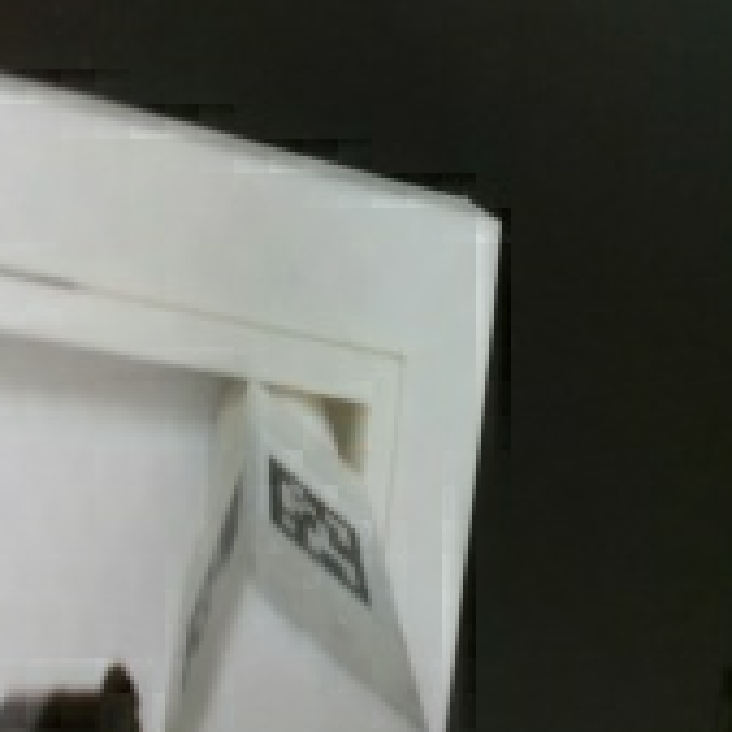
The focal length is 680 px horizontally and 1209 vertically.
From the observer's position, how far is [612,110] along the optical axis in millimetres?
185

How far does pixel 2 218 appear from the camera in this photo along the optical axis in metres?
0.138

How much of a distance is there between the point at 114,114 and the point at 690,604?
0.592ft

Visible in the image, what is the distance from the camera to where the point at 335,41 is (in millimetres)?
171

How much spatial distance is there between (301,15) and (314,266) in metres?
0.042

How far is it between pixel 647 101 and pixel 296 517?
0.125 meters

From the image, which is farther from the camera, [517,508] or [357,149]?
[517,508]

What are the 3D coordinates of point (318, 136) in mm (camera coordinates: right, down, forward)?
(-12, -33, 173)

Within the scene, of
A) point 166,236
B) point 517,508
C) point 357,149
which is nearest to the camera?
point 166,236

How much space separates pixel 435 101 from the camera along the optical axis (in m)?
0.177

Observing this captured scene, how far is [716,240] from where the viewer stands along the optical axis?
0.195 meters

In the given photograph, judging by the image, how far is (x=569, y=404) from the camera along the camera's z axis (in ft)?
0.637

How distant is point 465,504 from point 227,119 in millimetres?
78

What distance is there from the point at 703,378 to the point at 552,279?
0.052 meters

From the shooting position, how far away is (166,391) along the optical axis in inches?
6.89

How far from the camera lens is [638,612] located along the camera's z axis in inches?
8.15

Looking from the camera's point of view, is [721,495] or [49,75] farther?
[721,495]

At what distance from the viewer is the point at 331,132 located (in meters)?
0.174

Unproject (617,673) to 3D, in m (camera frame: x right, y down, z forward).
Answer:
(0.077, 0.053, 0.209)

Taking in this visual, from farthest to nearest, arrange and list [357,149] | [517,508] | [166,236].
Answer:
[517,508] → [357,149] → [166,236]

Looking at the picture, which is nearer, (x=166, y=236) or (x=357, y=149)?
(x=166, y=236)

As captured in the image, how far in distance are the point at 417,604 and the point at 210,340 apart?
60 millimetres

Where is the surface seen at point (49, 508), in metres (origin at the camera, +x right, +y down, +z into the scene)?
(-0.080, 0.020, 0.174)
